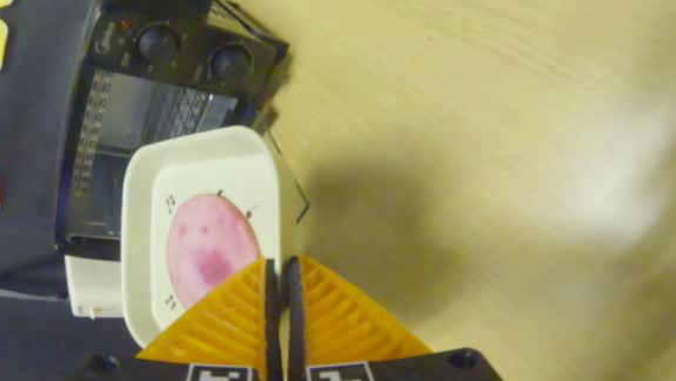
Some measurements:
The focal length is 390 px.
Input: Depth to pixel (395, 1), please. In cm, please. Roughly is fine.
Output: 26 cm
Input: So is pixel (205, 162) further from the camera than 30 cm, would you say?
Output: nope
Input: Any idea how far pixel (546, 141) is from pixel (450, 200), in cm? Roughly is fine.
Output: 7 cm
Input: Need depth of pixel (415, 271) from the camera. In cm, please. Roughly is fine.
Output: 25 cm
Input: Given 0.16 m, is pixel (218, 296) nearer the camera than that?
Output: yep
